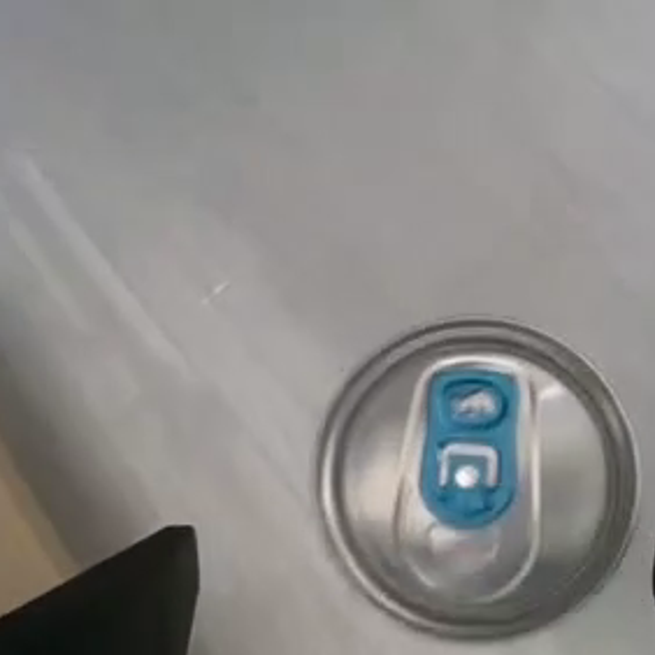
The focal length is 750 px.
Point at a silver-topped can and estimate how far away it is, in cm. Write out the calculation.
Location: (474, 444)
Edge pixels: (317, 478), (637, 478)
Size in pixels = 637 - 317 = 320 px
True size ~ 10.7 cm
Depth = focal length * true size / size in pixels = 750 * 10.7 / 320 = 25.1 cm
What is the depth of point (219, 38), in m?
0.308
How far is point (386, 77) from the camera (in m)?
0.283
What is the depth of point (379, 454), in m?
0.263
